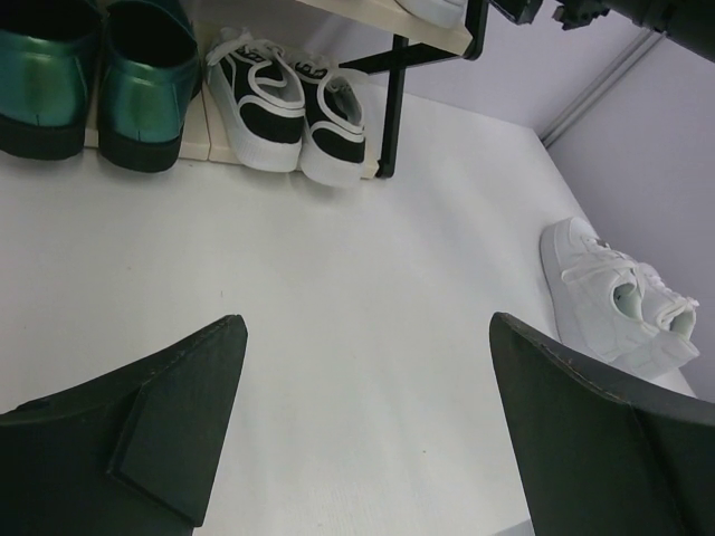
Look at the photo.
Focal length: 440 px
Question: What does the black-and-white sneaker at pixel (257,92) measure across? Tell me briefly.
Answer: Approximately 97 millimetres.

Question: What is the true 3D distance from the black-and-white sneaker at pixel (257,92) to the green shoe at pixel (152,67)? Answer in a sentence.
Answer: I get 113 millimetres.

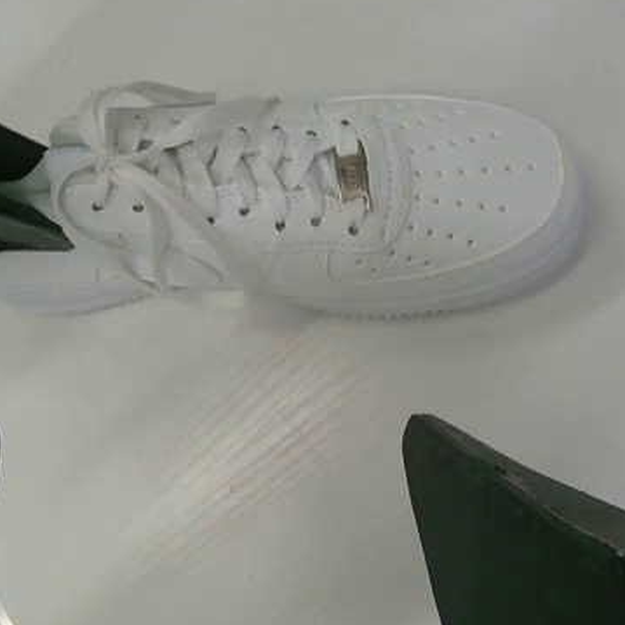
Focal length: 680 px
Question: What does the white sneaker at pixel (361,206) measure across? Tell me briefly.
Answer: Approximately 80 millimetres.

